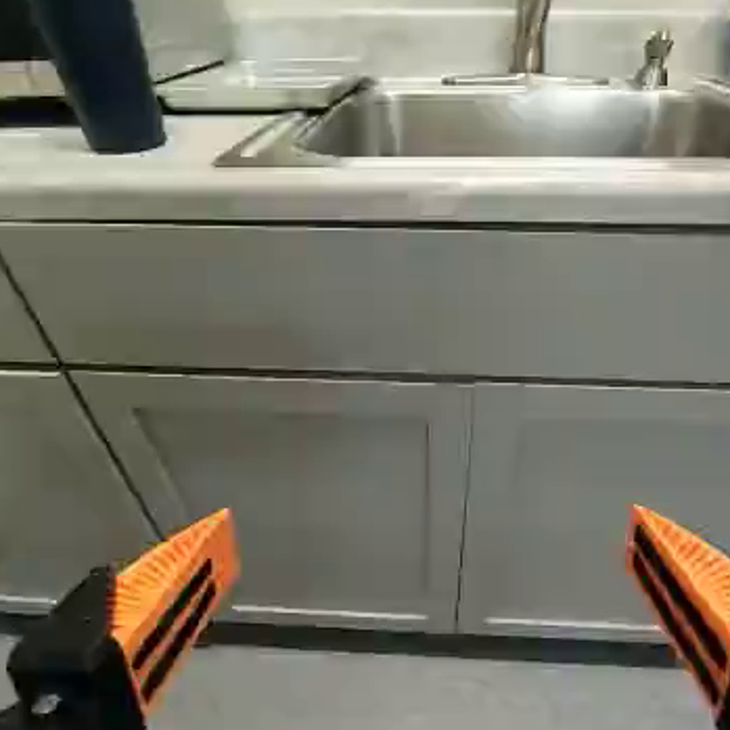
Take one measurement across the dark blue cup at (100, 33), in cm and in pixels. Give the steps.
Actual size: about 7.7 cm
Edge pixels: (49, 47), (138, 24)
Size in the image = sqrt((138 - 49)^2 + (47 - 24)^2) = 92 px
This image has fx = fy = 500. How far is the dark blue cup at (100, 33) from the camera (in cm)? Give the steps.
Distance = focal length * actual size / size in the image = 500 * 7.7 / 92 = 41.8 cm
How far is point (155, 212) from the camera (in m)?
0.447
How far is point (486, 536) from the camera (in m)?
0.717
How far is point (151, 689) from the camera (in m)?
0.130
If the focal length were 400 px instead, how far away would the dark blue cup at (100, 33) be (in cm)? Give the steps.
Distance = focal length * actual size / size in the image = 400 * 7.7 / 92 = 33.5 cm
